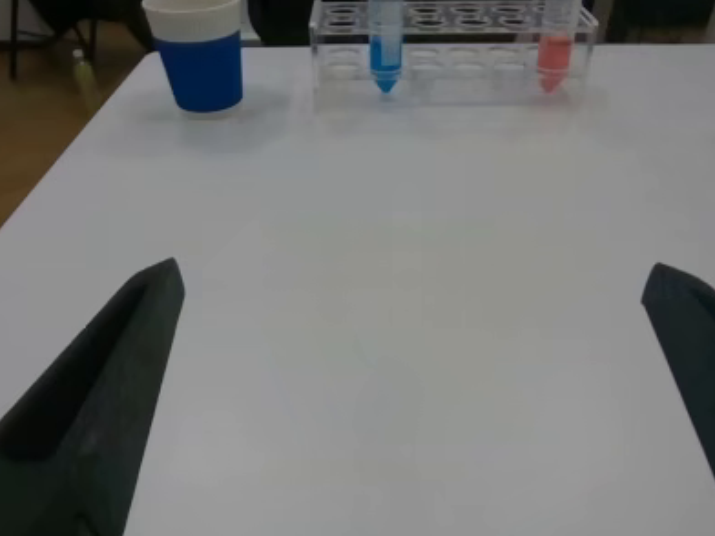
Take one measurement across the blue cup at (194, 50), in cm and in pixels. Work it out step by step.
Real size: about 6.3 cm
Edge pixels: (158, 51), (239, 49)
Apparent size = sqrt((239 - 158)^2 + (51 - 49)^2) = 81 px
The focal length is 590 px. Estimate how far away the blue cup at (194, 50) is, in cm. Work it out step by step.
Depth = focal length * real size / apparent size = 590 * 6.3 / 81 = 45.9 cm
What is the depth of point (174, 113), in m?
0.514
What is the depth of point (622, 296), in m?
0.335
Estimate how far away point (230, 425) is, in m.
0.272
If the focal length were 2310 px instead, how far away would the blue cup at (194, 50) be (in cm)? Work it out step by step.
Depth = focal length * real size / apparent size = 2310 * 6.3 / 81 = 179.7 cm
